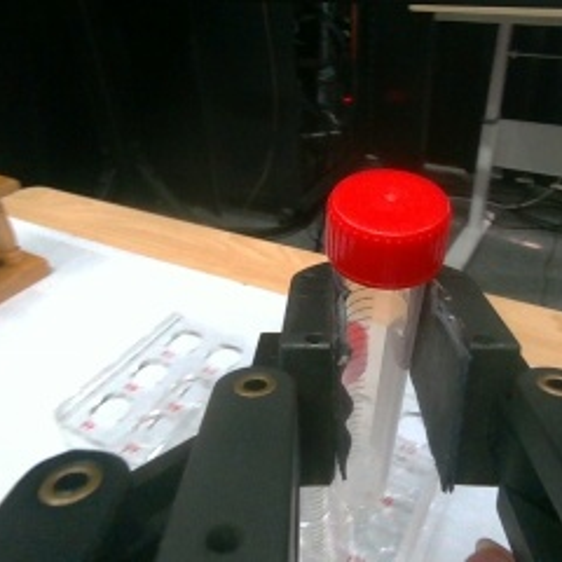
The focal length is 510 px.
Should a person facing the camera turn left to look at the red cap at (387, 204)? Yes.
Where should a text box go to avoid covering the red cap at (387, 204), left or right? Left.
